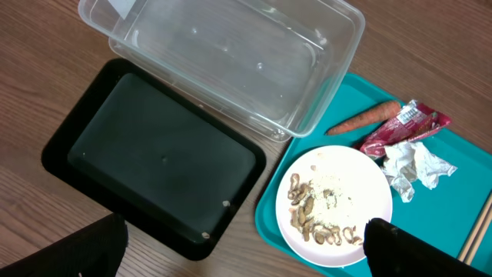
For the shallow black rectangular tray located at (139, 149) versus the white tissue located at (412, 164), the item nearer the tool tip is the shallow black rectangular tray.
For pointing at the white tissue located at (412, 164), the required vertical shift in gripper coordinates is down.
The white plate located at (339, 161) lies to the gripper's right.
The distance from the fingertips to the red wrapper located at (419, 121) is 0.41m.
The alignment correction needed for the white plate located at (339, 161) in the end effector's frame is 0.15m right and 0.14m down.
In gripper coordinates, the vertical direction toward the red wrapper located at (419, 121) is down.
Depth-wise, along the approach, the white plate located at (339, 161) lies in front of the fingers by 0.27m.
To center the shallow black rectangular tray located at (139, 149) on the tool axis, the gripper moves 0.16m left and 0.11m down.
